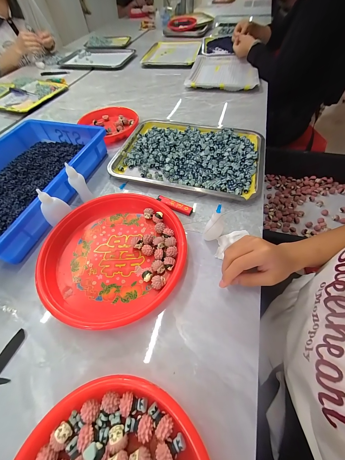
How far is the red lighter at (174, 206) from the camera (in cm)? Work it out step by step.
Edges: (156, 198), (192, 212)
Physical size ≈ 7.8 cm
Size in pixels = √((192 - 156)² + (212 - 198)²) = 39 px
Focal length ≈ 180 px
Distance from the camera = focal length · physical size / size in pixels = 180 · 7.8 / 39 = 36.0 cm
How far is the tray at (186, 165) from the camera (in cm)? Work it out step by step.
Edges: (108, 162), (262, 188)
Physical size ≈ 38.8 cm
Size in pixels = √((262 - 108)² + (188 - 162)²) = 156 px
Distance from the camera = focal length · physical size / size in pixels = 180 · 38.8 / 156 = 44.8 cm
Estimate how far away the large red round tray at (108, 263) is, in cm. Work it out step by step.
Edges: (37, 260), (186, 260)
Physical size ≈ 25.6 cm
Size in pixels = 186 - 37 = 149 px
Distance from the camera = focal length · physical size / size in pixels = 180 · 25.6 / 149 = 30.9 cm
